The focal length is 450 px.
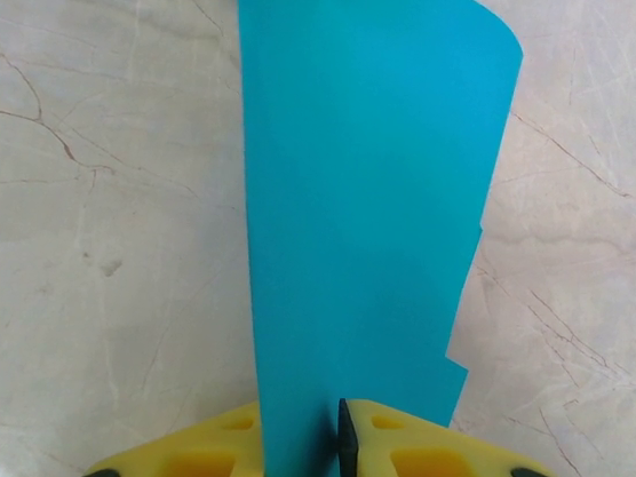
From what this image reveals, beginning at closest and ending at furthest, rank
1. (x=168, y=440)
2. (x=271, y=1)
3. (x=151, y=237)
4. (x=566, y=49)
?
(x=168, y=440)
(x=151, y=237)
(x=271, y=1)
(x=566, y=49)

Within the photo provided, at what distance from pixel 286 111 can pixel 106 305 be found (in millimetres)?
62

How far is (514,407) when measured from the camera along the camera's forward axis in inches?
4.62

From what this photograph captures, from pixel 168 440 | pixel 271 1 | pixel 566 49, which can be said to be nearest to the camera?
pixel 168 440

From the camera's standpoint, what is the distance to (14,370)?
8.7 cm

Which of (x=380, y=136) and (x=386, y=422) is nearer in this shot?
(x=386, y=422)

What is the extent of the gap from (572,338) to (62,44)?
0.154 m

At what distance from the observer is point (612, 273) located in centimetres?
13.7

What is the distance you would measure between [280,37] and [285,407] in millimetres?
93

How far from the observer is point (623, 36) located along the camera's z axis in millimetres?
164

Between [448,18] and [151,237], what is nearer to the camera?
[151,237]

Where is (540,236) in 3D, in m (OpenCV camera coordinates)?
(0.065, -0.001, 0.133)

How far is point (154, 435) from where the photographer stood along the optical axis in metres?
0.092

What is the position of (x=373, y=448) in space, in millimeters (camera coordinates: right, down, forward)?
(9, 32, 68)

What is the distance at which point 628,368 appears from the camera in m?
0.131

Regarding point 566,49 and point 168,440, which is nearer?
point 168,440

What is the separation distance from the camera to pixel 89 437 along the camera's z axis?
0.290 ft

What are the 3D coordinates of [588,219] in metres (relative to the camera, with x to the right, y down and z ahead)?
(0.083, -0.006, 0.140)

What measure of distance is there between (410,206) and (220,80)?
0.192 feet

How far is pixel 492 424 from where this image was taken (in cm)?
11.4

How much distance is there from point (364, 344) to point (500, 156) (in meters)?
0.072

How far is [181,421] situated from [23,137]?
72mm

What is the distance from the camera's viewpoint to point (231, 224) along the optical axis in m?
0.107
